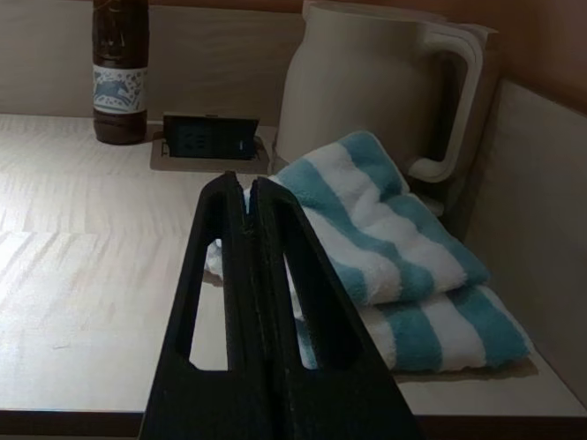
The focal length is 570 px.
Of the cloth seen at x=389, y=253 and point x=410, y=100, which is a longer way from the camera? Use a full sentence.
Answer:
Checking the cloth seen at x=389, y=253 against point x=410, y=100, the farther from the camera turns out to be point x=410, y=100.
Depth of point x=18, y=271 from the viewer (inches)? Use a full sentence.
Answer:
The distance between the lens and point x=18, y=271 is 15.8 in.
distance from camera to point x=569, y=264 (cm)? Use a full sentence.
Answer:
Along the camera's viewing axis, point x=569, y=264 is 38.5 cm out.
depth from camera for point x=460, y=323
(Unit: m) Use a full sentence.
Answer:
The depth of point x=460, y=323 is 0.379 m.
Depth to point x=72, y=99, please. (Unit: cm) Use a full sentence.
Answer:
The z-distance from the camera to point x=72, y=99 is 72.3 cm.
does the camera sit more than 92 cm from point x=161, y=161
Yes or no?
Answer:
no
